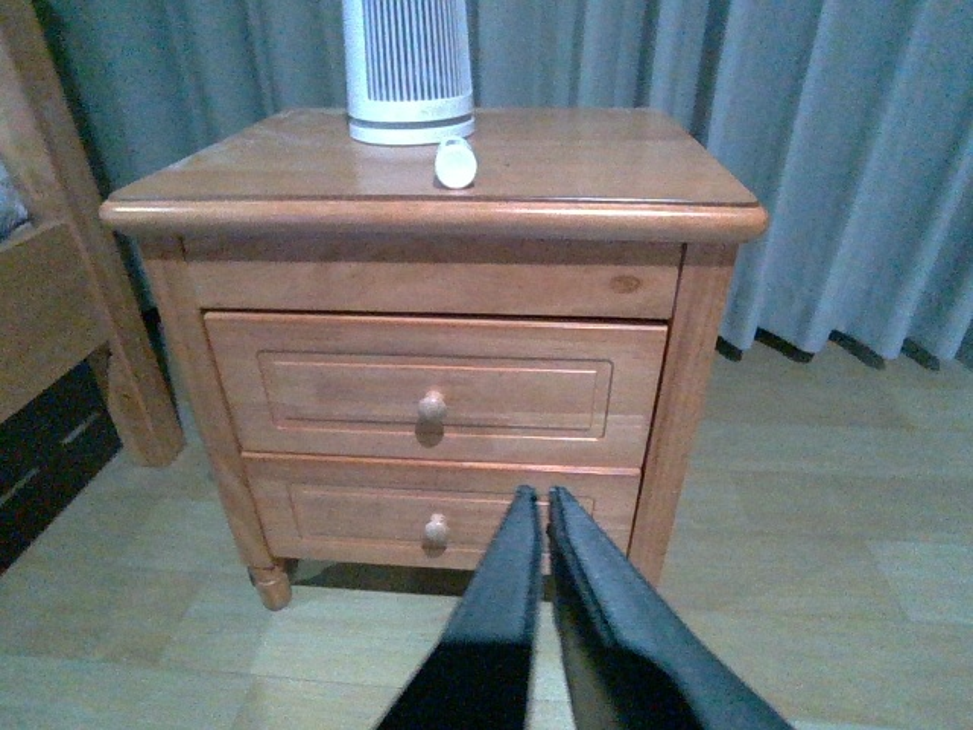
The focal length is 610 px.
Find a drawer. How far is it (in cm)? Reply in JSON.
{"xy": [315, 384], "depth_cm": 54.5}
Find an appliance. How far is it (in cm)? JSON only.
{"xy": [406, 46], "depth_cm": 55.5}
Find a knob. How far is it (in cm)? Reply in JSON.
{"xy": [431, 406], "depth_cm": 53.6}
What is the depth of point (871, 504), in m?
0.869
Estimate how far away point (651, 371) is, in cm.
51.3
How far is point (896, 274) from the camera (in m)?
1.091
